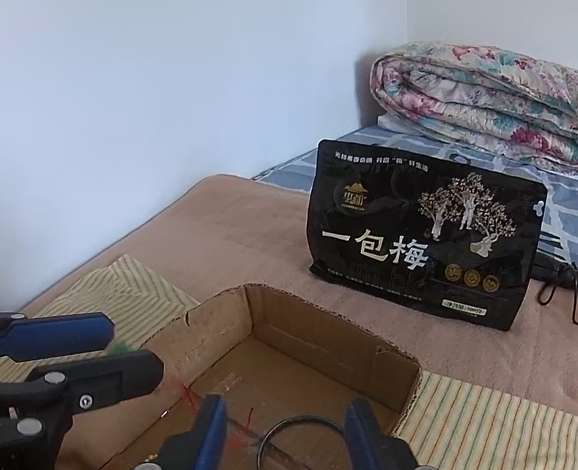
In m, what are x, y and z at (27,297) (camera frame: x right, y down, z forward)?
(-0.361, 0.067, 0.403)

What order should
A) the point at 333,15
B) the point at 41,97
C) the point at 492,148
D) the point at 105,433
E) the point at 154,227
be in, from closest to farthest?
the point at 105,433
the point at 41,97
the point at 154,227
the point at 333,15
the point at 492,148

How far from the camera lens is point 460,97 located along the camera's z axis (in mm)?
911

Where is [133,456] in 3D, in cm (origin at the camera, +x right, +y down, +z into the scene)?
(-11.7, 15.8, 21.3)

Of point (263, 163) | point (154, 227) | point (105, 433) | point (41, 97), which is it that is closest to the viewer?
point (105, 433)

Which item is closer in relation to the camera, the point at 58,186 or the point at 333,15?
the point at 58,186

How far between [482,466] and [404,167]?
0.885 feet

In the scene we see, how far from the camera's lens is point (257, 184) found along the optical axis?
623 millimetres

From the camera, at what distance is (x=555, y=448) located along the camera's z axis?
0.630 ft

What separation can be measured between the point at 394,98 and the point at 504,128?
328 mm

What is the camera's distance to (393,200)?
35.0 centimetres

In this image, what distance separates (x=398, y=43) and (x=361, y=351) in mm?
1350

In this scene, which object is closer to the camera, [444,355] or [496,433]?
[496,433]

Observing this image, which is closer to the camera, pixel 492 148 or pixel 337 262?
pixel 337 262

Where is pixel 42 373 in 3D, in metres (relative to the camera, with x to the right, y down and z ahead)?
(-0.078, 0.039, 0.089)

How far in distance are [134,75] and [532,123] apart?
3.187 ft

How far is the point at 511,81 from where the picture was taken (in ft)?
2.57

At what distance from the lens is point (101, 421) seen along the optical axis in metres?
0.20

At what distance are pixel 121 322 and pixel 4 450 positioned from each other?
1.030 feet

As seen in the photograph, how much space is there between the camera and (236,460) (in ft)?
0.70

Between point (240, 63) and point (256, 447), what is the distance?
2.108 feet

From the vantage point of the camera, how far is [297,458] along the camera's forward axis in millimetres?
212

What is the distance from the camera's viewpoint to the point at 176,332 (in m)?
0.26
